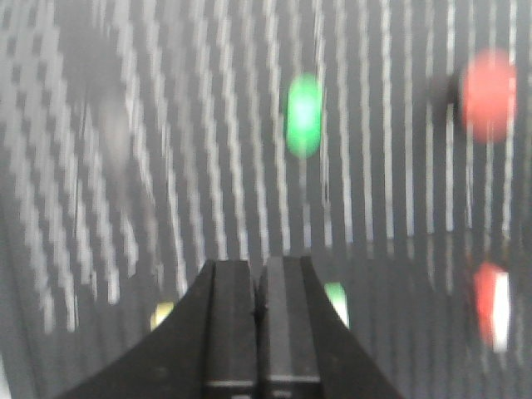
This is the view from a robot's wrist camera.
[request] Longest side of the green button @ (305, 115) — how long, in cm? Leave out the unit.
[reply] 5.9
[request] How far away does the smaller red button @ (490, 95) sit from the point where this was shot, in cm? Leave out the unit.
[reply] 27.4
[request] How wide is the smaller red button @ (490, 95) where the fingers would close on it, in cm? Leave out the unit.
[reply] 3.4
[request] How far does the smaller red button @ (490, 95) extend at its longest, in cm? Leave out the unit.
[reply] 6.5
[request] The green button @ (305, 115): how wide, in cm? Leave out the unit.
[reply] 2.4
